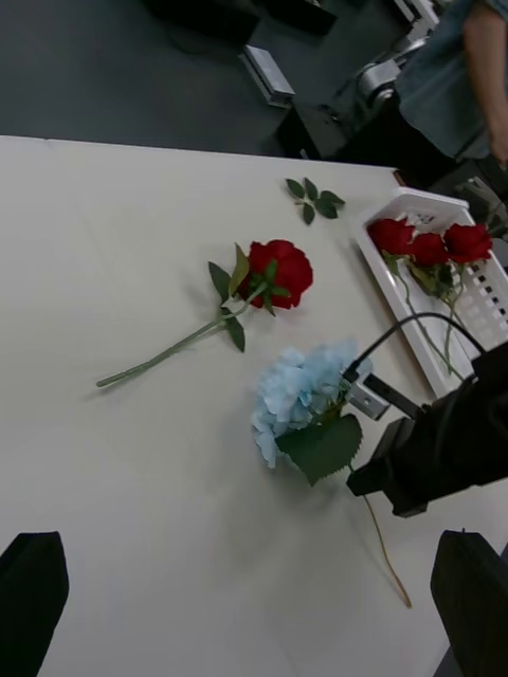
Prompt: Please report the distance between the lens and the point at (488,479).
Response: Around 0.354 m

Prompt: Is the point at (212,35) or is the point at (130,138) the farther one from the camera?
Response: The point at (212,35)

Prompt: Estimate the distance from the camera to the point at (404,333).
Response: Around 0.672 m

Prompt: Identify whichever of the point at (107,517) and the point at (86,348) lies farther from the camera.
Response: The point at (86,348)

